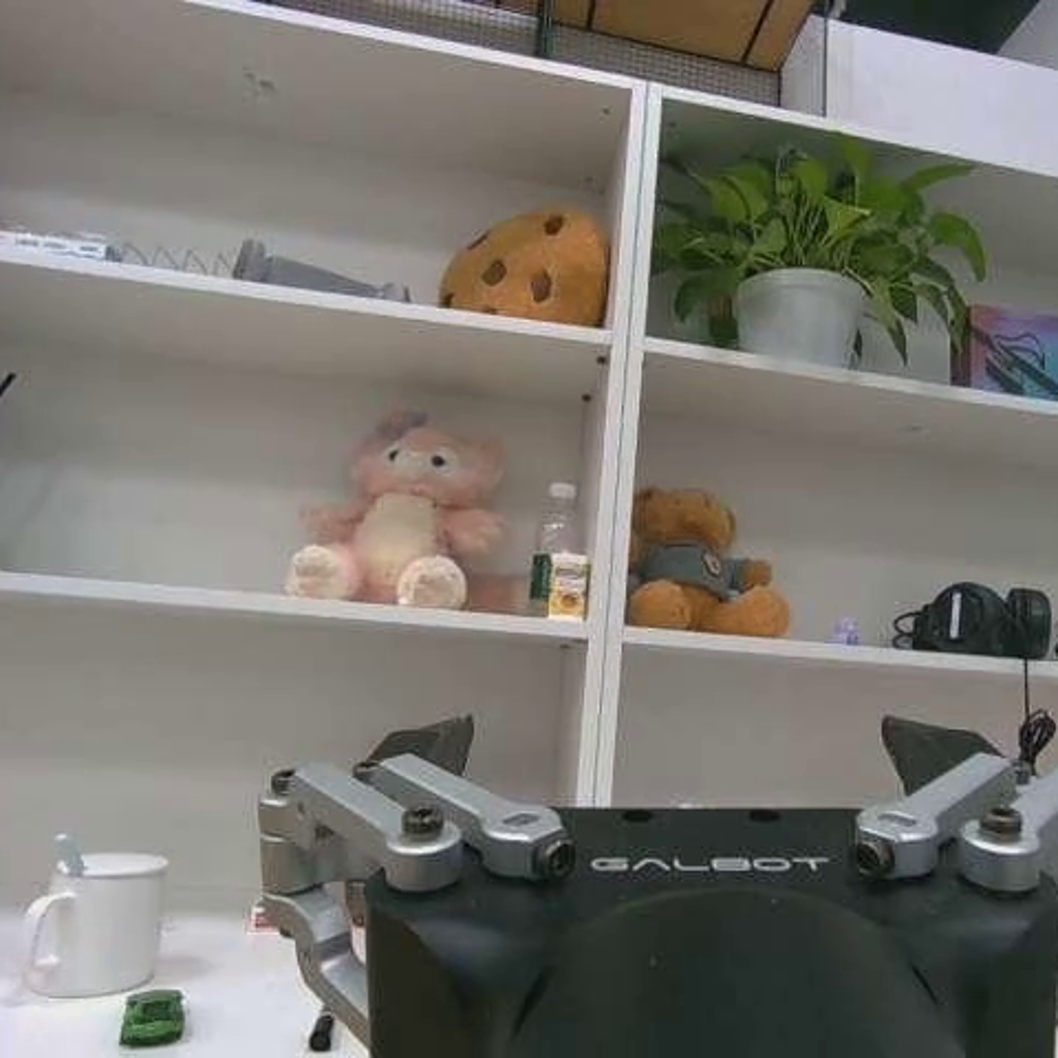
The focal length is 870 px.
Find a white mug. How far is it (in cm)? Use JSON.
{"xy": [98, 915], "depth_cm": 68.9}
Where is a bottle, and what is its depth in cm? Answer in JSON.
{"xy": [556, 567], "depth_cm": 99.5}
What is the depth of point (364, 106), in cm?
114.2
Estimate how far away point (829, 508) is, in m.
1.300
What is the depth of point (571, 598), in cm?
99.0
